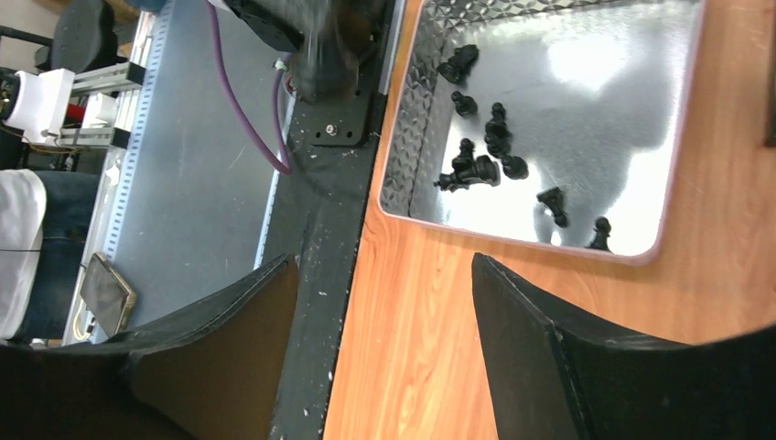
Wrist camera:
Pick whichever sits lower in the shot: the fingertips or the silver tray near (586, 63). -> In the shot, the fingertips appear lower than the silver tray near (586, 63).
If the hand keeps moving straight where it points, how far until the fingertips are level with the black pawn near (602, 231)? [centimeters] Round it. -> I'd say 6 centimeters.
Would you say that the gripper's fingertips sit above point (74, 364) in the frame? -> Yep.
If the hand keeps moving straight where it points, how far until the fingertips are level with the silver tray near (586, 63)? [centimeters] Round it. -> I'd say 17 centimeters.
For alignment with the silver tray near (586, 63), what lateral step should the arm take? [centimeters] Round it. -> Should be 14 centimeters to the right.
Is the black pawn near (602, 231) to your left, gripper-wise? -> Nope
